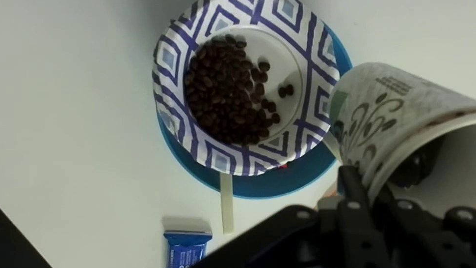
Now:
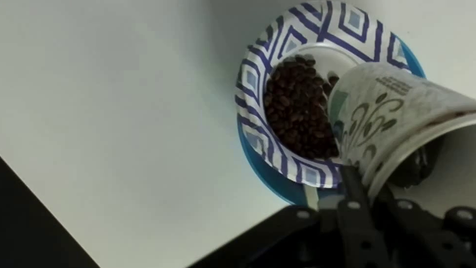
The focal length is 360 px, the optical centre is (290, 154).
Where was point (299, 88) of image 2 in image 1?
[224, 70]
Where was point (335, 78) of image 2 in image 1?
[266, 64]
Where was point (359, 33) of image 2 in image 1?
[293, 22]
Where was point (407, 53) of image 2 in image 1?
[338, 49]
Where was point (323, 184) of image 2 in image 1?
[232, 172]
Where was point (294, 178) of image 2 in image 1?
[203, 163]
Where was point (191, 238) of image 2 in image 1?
[109, 200]
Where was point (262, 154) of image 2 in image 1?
[174, 134]
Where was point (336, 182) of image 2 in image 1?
[247, 171]
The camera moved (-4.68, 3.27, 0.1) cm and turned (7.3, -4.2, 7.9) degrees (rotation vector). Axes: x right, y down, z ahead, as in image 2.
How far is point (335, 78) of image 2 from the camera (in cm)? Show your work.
In image 1: (266, 64)
Lens distortion: small
Without the rotation = (266, 64) rotated by (-7.3, 4.2, -7.9) degrees = (284, 114)
Shift in x = 284 − 335 = -51 px
Pixels from centre = 284 − 290 = -6 px
Depth = (focal length × move right − pixels from centre × move ahead) ÷ shift = (360 × (-4.68) − (-6) × 0.1) ÷ (-51) = (-1684.8 − (-0.6)) ÷ (-51) = -1684.2 ÷ (-51) = 33.0 cm
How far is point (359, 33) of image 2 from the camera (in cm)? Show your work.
In image 1: (293, 22)
Lens distortion: small
Without the rotation = (293, 22) rotated by (-7.3, 4.2, -7.9) degrees = (304, 71)
Shift in x = 304 − 359 = -55 px
Pixels from centre = 304 − 290 = 14 px
Depth = (focal length × move right − pixels from centre × move ahead) ÷ shift = (360 × (-4.68) − 14 × 0.1) ÷ (-55) = (-1684.8 − 1.4) ÷ (-55) = -1686.2 ÷ (-55) = 30.7 cm
